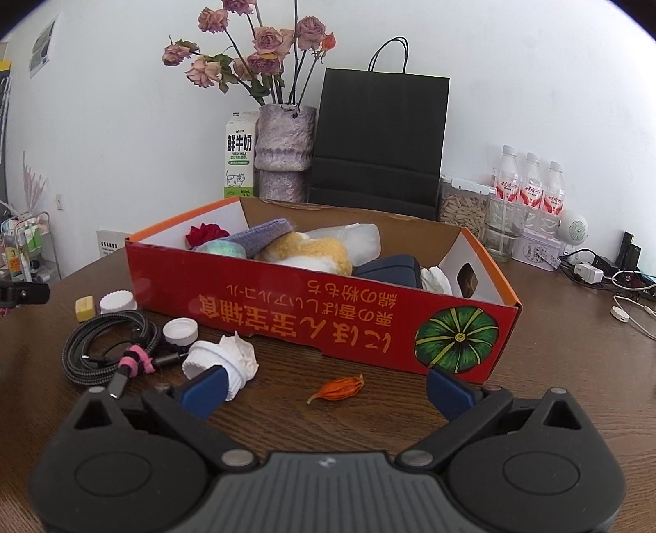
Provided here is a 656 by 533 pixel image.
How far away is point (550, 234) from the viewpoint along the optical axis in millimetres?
549

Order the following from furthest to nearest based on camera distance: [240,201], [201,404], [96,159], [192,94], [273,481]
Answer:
[96,159], [192,94], [240,201], [201,404], [273,481]

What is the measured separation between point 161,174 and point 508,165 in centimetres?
97.4

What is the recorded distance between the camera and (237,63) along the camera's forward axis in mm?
517

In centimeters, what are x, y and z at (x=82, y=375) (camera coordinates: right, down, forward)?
(-17.8, 5.7, 16.1)

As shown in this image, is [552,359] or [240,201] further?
[240,201]

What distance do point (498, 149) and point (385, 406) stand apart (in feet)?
2.105

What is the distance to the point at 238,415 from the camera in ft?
0.573

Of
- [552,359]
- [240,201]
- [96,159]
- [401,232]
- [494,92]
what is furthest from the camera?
[96,159]

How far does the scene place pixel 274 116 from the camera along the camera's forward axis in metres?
0.544

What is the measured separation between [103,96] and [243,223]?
3.412 ft

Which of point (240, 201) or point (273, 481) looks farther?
point (240, 201)

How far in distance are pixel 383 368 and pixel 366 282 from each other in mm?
74

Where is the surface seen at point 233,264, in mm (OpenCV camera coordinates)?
(-67, -23, 208)

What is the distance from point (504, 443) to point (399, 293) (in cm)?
14.1

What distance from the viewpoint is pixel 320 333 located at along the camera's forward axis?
222 mm

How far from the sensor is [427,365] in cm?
21.4

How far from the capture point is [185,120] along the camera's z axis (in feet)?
2.355

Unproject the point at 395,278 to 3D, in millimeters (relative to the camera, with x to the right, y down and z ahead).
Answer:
(56, -15, 251)

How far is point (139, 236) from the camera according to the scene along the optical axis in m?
0.246

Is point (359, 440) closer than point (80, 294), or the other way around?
point (359, 440)

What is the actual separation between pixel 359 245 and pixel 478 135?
0.474 meters

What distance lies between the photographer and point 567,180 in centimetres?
52.1
